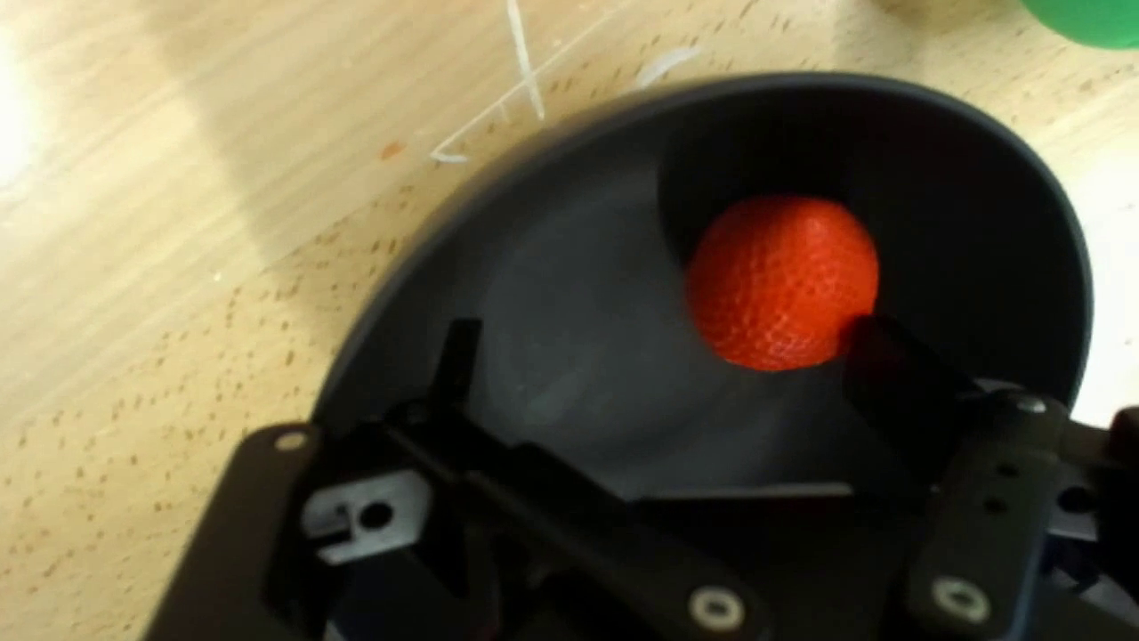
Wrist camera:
Q1. Looking at the picture, what's the actual width of the red fruit? Tell me briefly.
A1. Best guess: 45 mm.

Q2. Depth estimate for the black bowl, please. Tell me briefly.
A2. I'd estimate 173 mm.

